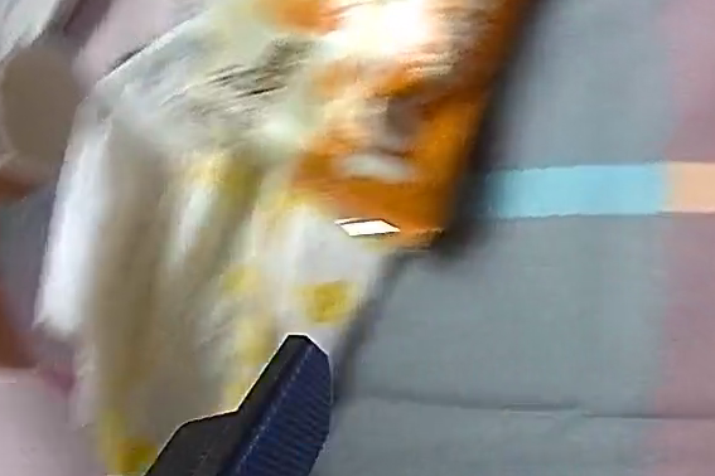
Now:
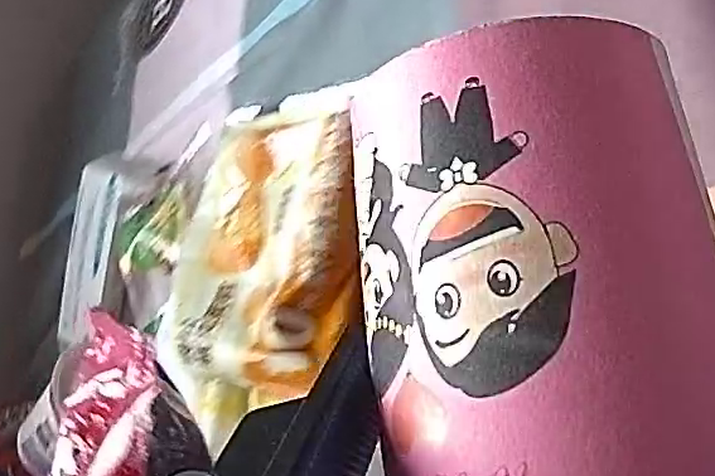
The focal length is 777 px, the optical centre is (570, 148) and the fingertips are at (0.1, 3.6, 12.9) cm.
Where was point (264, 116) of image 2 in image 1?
out of view
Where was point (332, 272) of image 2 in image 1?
[471, 75]
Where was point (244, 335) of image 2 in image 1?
[310, 114]
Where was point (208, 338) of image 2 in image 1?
[250, 102]
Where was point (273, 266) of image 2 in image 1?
[371, 42]
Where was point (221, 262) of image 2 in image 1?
[283, 13]
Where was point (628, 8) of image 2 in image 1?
out of view
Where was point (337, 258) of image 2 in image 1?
[482, 62]
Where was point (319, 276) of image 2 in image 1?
[453, 75]
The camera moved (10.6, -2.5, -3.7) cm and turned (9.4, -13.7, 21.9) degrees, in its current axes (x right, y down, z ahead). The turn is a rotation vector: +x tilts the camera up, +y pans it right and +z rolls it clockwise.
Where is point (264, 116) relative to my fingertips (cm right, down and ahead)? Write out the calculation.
Match in image 1: out of view, so can't triangulate
Depth ≈ 32.5 cm
Right of the camera ≈ -13.5 cm
Down from the camera ≈ -1.4 cm
Offset = (right, down, depth) − fingertips = (-13.5, -1.4, 32.5) − (0.1, 3.6, 12.9) = (-13.6, -5.0, 19.6) cm
Would the fingertips close on that exact spot? no
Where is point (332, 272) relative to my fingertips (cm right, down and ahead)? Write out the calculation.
Match in image 1: (471, 75)
Lens distortion: small
Without the rotation = (471, 75) rotated by (-9.4, 13.7, -21.9) degrees = (658, 207)
Shift in x = 658 − 332 = 326 px
Pixels from centre = 658 − 570 = 88 px
Depth = (focal length × move right − pixels from centre × move ahead) ÷ shift = (777 × 10.6 − 88 × (-3.7)) ÷ 326 = (8236.2 − (-325.6)) ÷ 326 = 8561.8 ÷ 326 = 26.3 cm
Right of the camera ≈ -8.4 cm
Down from the camera ≈ 4.4 cm
Offset = (right, down, depth) − fingertips = (-8.4, 4.4, 26.3) − (0.1, 3.6, 12.9) = (-8.5, 0.8, 13.4) cm
Would the fingertips close on that exact spot? no
